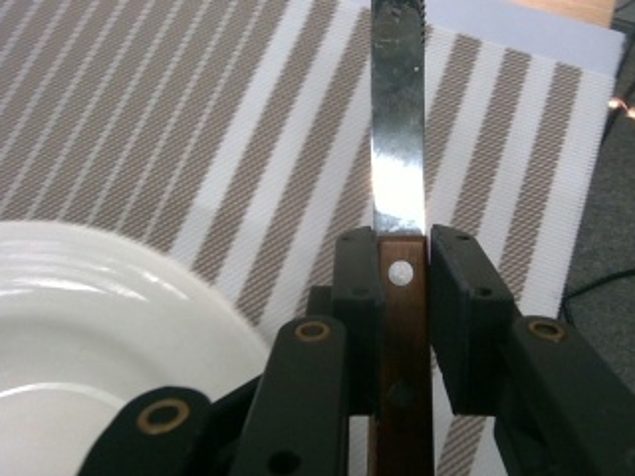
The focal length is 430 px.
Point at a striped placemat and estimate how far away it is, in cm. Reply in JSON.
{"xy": [157, 121], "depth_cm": 18.5}
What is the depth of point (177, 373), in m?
0.13
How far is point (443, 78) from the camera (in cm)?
18.5
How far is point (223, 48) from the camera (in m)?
0.19
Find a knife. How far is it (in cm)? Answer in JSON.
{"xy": [401, 421], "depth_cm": 8.9}
